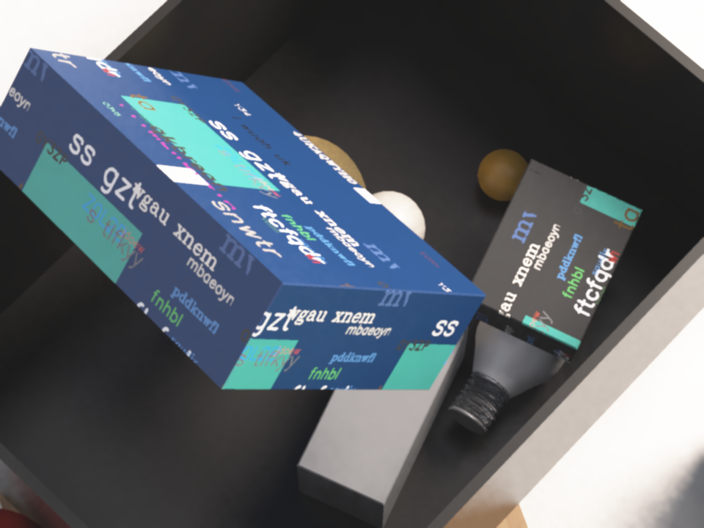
Of the box at <230, 228> and the ball at <501, 174>, nearest the camera position is the box.
Weighing the surface at <325, 129> against the surface at <243, 374> for camera distance, the nearer is the surface at <243, 374>.
Measured in 3D, the distance from the ball at <501, 174> to the surface at <411, 427> is 0.17 m.
